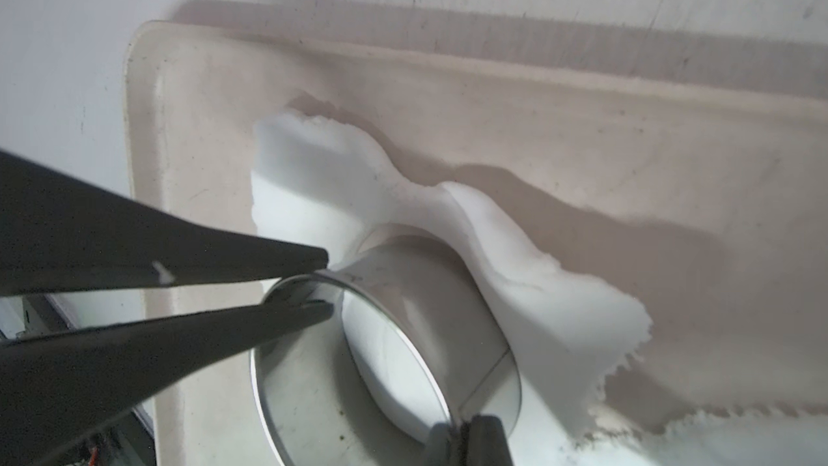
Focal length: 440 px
**Estimate the vertical offset, in the gripper's own frame, from the end-effector axis to the beige tray at (730,190). (in centimeters) Reply in plain English.**
In the wrist camera image, the vertical offset of the beige tray at (730,190) from the gripper's pointing line is 4.6 cm up.

**left or right to line up w/ the beige tray at (730,190)? Reply in plain English.**
Relative to the gripper, the beige tray at (730,190) is on the right.

**Depth reading at the beige tray at (730,190) in centimeters? Reply in plain English.**
The beige tray at (730,190) is at a depth of 8.7 cm.

